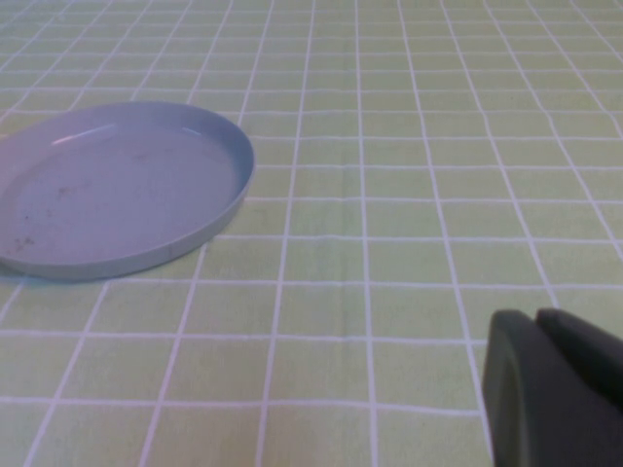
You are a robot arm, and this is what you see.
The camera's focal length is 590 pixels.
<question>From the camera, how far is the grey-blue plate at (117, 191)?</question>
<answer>413 millimetres</answer>
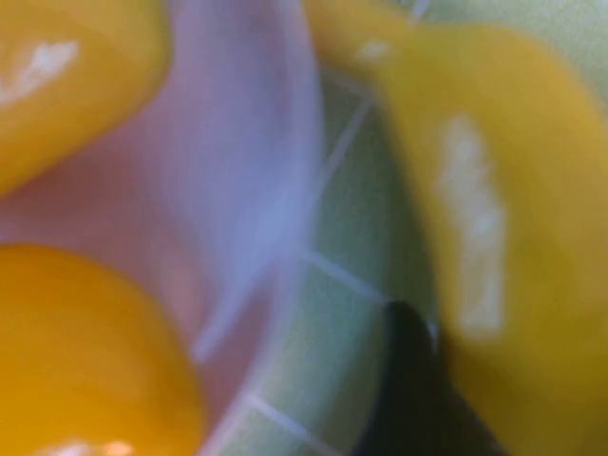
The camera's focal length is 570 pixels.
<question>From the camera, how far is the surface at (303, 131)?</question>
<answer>152 millimetres</answer>
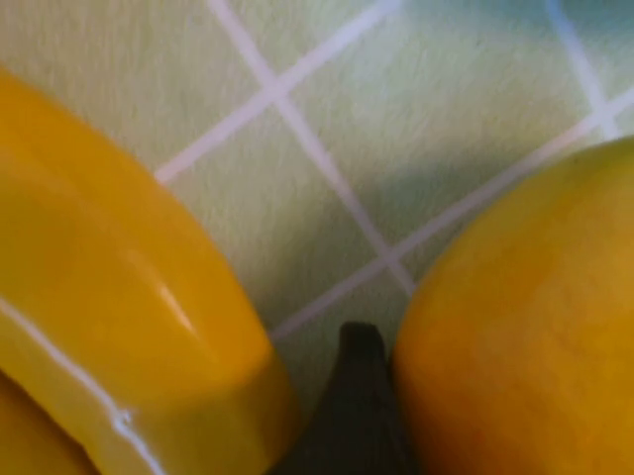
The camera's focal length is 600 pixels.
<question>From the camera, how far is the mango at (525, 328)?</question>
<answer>77 millimetres</answer>
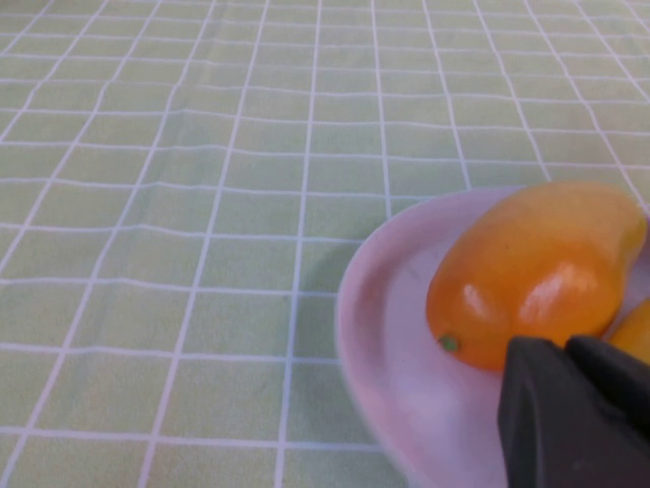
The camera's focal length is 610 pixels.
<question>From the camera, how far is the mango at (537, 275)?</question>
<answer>222 millimetres</answer>
